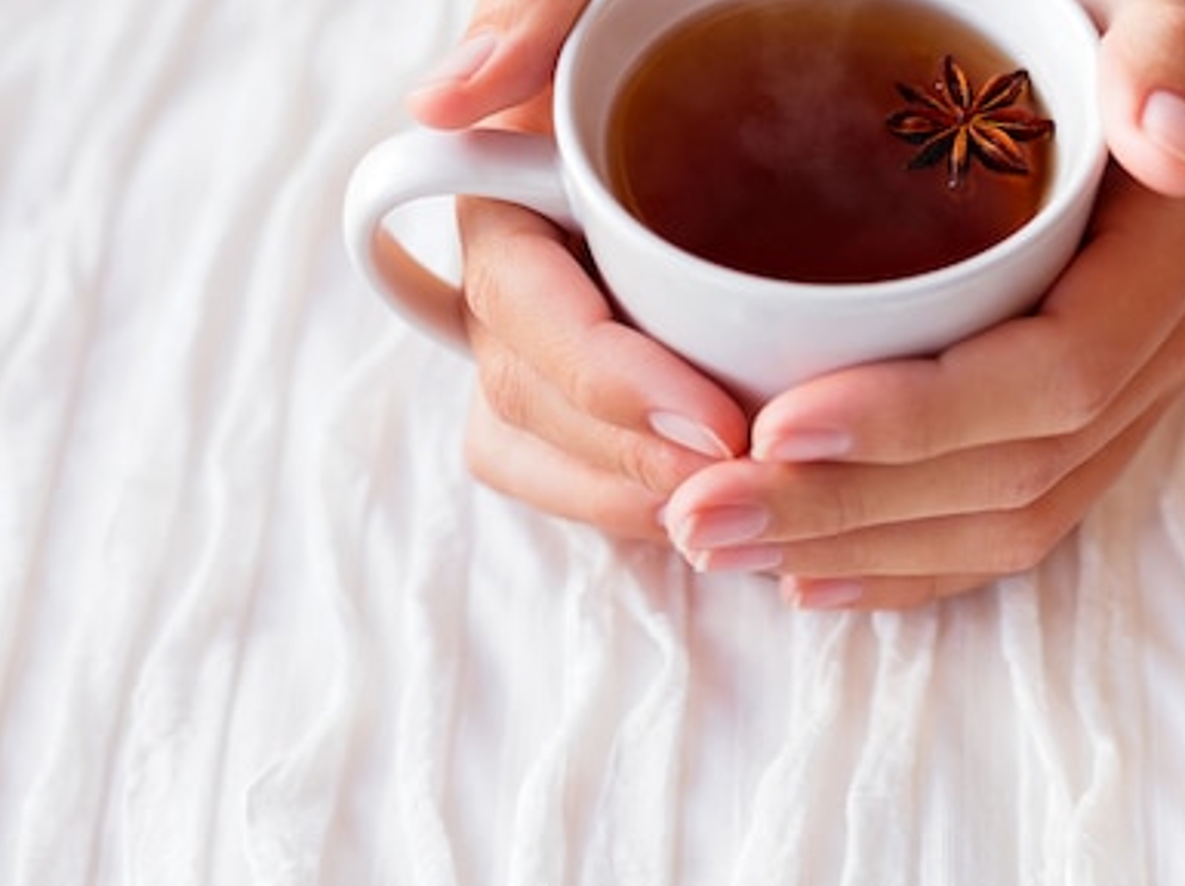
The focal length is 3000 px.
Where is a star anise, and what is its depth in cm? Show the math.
Pixel: (971, 124)
Opposite edges: (884, 121), (1051, 127)
Size in pixels = √((1051 − 884)² + (127 − 121)²) = 167 px
Real size ≈ 2.9 cm
Distance = focal length × real size ÷ size in pixels = 3000 × 2.9 ÷ 167 = 52.1 cm
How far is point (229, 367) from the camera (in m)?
0.60
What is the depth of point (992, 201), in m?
0.52
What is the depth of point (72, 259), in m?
0.61
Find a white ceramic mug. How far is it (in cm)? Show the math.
Pixel: (709, 290)
Opposite edges: (352, 241), (1091, 69)
Size in pixels = √((1091 − 352)² + (241 − 69)²) = 759 px
Real size ≈ 12.8 cm
Distance = focal length × real size ÷ size in pixels = 3000 × 12.8 ÷ 759 = 50.6 cm
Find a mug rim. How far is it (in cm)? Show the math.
Pixel: (829, 293)
Opposite edges: (558, 84), (1100, 127)
Size in pixels = √((1100 − 558)² + (127 − 84)²) = 544 px
Real size ≈ 8.9 cm
Distance = focal length × real size ÷ size in pixels = 3000 × 8.9 ÷ 544 = 49.1 cm
